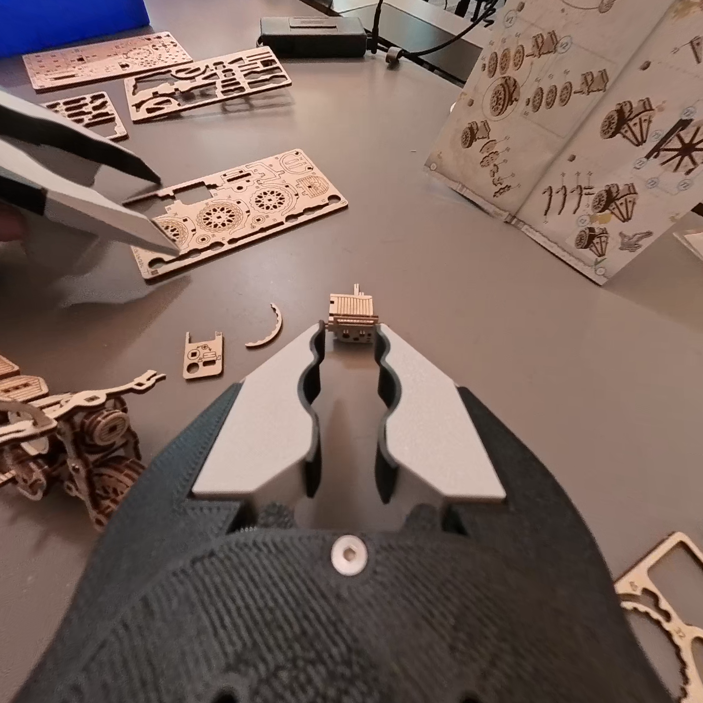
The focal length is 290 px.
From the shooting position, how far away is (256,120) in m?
0.303

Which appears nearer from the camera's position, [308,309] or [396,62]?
[308,309]

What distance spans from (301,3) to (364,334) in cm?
60.8

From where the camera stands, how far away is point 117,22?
375 mm

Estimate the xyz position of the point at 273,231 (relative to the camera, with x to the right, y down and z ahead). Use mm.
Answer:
(-61, -93, 229)

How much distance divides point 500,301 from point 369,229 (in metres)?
0.114

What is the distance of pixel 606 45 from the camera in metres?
0.178

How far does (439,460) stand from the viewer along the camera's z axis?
0.070 m

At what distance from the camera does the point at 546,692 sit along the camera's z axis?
0.122 ft

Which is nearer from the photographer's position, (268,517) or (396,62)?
(268,517)

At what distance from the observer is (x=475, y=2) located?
71.42 inches

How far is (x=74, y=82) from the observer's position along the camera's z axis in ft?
1.032

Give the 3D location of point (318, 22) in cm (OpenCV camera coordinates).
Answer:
(-4.2, -41.7, 37.3)

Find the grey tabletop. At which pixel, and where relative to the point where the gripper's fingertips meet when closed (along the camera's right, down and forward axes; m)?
[475,380], offset (0.076, 0.032, 0.028)

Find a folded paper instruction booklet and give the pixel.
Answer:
(578,144)

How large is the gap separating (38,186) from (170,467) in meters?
0.171

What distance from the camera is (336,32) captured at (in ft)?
1.181

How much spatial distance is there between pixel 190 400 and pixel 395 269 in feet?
0.529

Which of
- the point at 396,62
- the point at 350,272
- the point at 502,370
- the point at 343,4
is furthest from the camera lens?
the point at 343,4

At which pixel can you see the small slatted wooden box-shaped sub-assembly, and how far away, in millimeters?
[352, 317], 174 millimeters
